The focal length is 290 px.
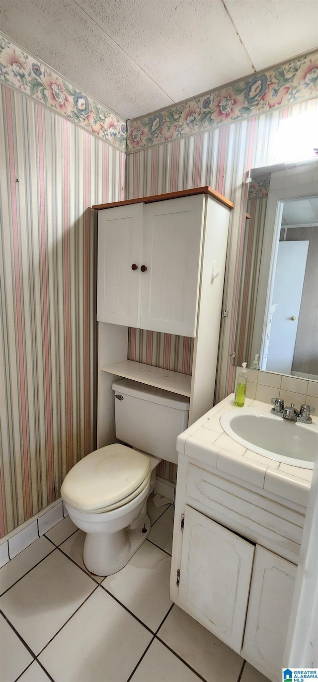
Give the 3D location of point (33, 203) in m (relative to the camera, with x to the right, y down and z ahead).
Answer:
(-0.56, -0.61, 1.30)

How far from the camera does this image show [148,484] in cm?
139

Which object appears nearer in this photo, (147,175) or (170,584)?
(170,584)

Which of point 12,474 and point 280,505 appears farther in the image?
point 12,474

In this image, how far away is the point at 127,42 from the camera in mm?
1132

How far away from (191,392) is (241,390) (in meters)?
0.22

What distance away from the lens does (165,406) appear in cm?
149

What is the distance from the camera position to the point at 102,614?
1.19m

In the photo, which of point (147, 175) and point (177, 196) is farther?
point (147, 175)

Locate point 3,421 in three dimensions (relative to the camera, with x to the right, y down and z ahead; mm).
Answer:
(-696, 358, 1307)

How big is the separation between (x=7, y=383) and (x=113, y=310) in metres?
0.60

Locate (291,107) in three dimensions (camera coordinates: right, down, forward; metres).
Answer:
(0.54, -0.94, 1.18)

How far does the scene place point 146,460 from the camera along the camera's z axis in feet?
4.77

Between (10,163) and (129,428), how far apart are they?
4.55 ft

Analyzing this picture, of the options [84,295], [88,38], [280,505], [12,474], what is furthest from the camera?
[84,295]

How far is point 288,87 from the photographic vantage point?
3.87ft

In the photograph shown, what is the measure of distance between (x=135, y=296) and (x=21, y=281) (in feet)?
1.69

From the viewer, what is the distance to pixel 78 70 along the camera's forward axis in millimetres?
1292

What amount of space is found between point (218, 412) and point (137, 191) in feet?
4.31

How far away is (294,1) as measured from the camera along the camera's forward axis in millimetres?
931

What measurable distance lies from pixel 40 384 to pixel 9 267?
0.57m

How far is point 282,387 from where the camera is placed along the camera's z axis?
4.27 ft

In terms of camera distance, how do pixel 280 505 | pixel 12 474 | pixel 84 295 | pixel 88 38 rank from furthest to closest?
pixel 84 295 → pixel 12 474 → pixel 88 38 → pixel 280 505
